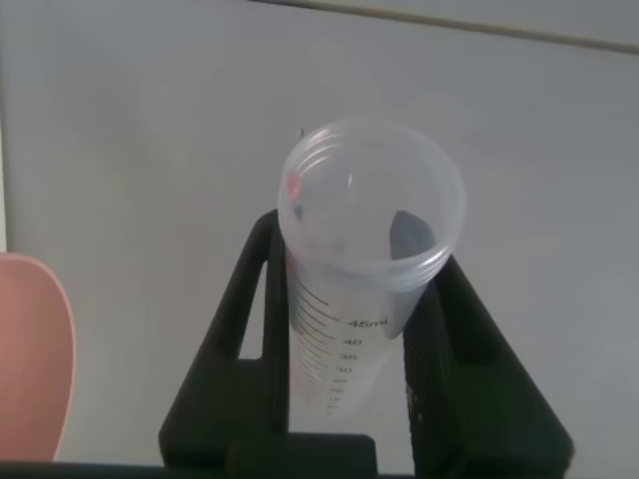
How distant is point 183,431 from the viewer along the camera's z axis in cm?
6.5

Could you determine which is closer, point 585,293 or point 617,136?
point 617,136

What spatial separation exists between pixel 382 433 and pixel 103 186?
27.8 cm

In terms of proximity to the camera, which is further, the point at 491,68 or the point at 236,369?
the point at 491,68

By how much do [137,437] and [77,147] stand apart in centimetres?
22.3

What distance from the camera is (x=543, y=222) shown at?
0.313m

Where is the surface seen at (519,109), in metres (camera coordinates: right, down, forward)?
(0.134, -0.087, 0.293)

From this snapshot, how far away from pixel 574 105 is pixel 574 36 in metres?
0.043

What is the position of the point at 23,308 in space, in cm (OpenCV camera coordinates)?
(-15.5, 3.6, 21.8)

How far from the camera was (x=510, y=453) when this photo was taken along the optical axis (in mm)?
63

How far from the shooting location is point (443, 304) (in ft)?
0.309

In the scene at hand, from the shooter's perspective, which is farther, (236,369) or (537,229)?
(537,229)

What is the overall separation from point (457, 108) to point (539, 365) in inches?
8.22

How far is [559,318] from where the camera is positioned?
333 millimetres

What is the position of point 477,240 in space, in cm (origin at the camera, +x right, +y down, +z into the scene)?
(11.2, 0.1, 31.2)

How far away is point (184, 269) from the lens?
11.88 inches

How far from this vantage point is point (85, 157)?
0.279m

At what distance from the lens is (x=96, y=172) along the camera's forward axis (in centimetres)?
28.2

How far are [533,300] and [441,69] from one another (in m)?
0.181

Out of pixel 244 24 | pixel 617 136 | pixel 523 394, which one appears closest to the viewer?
pixel 523 394

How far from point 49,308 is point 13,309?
1.6 cm

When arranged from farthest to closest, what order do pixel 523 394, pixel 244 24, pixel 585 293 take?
pixel 585 293 > pixel 244 24 > pixel 523 394

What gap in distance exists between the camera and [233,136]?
28.3 centimetres
